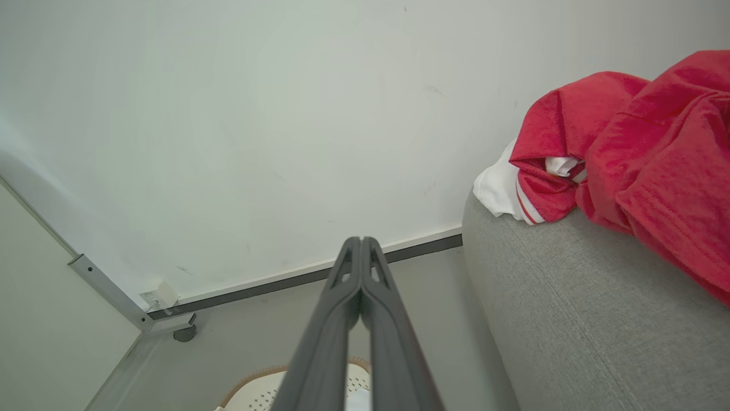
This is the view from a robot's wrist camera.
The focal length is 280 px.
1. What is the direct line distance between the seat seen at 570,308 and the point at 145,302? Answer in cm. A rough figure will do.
119 cm
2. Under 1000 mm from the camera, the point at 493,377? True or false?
true
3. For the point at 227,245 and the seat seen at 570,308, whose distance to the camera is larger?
the point at 227,245
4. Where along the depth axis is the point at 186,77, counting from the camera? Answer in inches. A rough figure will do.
23 in
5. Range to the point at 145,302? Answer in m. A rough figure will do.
0.95 m
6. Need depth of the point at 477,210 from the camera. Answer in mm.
413 mm
